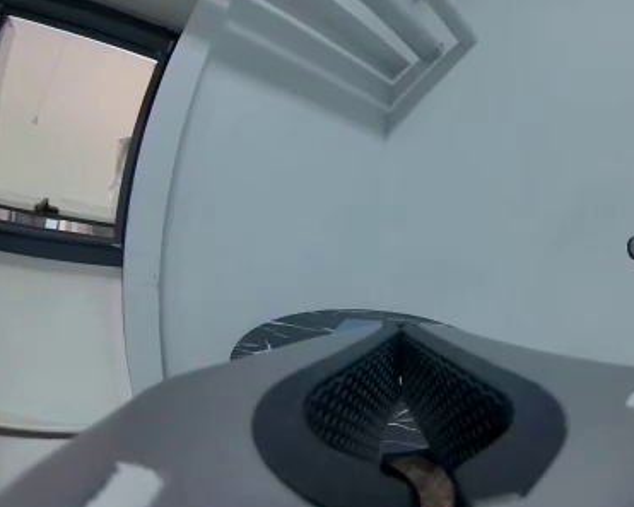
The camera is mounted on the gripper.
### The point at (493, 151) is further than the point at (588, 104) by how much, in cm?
33.1

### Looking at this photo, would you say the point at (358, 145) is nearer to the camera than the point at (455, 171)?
No

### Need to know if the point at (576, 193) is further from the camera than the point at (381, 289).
No

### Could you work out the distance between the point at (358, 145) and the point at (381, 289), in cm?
72.5

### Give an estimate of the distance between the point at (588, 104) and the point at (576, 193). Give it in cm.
33.0

